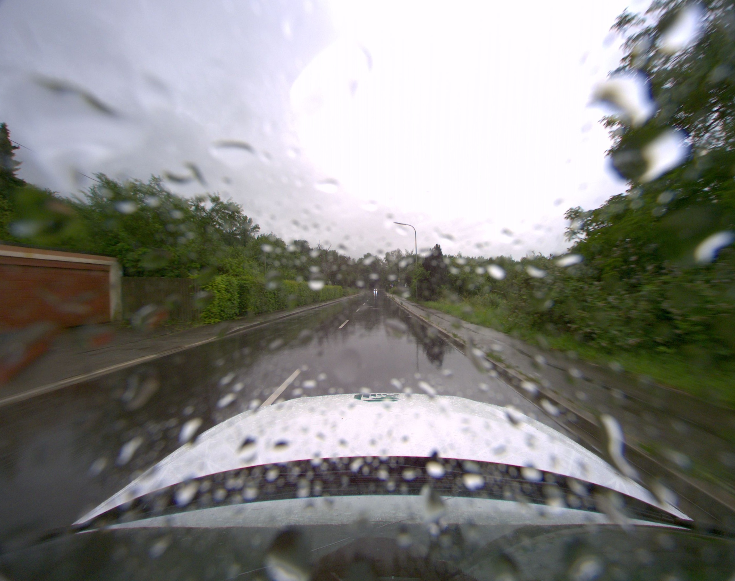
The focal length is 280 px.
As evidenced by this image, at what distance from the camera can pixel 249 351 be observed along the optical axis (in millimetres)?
14941

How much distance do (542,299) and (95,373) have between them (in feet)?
34.9

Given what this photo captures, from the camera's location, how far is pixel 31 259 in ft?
29.2

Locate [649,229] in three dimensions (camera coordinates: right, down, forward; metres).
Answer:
(6.67, -1.42, 6.62)

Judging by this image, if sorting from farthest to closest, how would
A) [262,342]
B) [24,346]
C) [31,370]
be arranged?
[262,342], [24,346], [31,370]

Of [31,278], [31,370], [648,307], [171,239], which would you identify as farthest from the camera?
[171,239]

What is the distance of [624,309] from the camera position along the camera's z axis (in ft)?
20.5

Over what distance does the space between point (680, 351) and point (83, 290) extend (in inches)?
688

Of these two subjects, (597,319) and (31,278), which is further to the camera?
(31,278)

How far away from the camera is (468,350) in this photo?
671cm

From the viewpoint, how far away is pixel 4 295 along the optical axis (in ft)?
27.1

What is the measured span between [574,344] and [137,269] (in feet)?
52.2

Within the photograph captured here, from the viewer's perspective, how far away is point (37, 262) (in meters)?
9.01

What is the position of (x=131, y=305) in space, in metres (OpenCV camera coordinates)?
(-10.41, 0.70, 11.87)

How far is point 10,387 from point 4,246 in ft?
23.8

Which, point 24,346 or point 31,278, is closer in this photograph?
point 24,346

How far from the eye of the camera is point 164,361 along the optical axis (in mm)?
11539

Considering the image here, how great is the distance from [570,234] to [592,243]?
1.66m

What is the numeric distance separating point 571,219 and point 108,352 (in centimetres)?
1432

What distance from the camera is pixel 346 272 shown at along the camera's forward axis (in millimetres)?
66296

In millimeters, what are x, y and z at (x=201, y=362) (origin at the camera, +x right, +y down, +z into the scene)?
(-7166, 3031, 11515)

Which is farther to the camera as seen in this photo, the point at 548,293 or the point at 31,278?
the point at 31,278

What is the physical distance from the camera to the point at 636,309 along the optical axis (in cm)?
598
